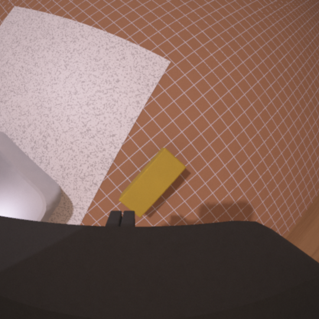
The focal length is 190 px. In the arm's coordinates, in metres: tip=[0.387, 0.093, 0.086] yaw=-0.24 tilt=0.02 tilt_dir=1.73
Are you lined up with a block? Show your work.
Block: at (152, 182)
Spot straight below the gripper: (131, 178)
Error right in the image: about 0.025 m
Error up in the image: about 0.002 m
Image right, in the arm's axes = (cos(yaw), sin(yaw)) = (cos(-0.24), sin(-0.24)) = (0.971, -0.238)
Image up, in the arm's axes = (-sin(yaw), cos(yaw)) = (0.238, 0.971)
Move = error right * image right + error up * image up = 0.025 * (0.971, -0.238) + 0.002 * (0.238, 0.971) = (0.025, -0.004) m
Target = tip + move = (0.387, 0.093) + (0.025, -0.004) = (0.412, 0.089) m
Distance to move = sqrt(0.025^2 + (-0.004)^2) = 0.025 m
Lined up (within 0.02 m)? 0.025 >= 0.02, so no
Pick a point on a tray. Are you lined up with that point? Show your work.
Tray: at (1, 183)
Spot straight below the gripper: (131, 178)
Error right in the image: about -0.216 m
Error up in the image: about -0.010 m
Image right, in the arm's axes = (cos(yaw), sin(yaw)) = (cos(-0.24), sin(-0.24)) = (0.971, -0.238)
Image up, in the arm's axes = (-sin(yaw), cos(yaw)) = (0.238, 0.971)
Move = error right * image right + error up * image up = -0.216 * (0.971, -0.238) + (-0.010) * (0.238, 0.971) = (-0.212, 0.042) m
Target = tip + move = (0.387, 0.093) + (-0.212, 0.042) = (0.175, 0.135) m
Distance to move = sqrt((-0.212)^2 + 0.042^2) = 0.216 m
Lined up (within 0.02 m)? 0.216 >= 0.02, so no
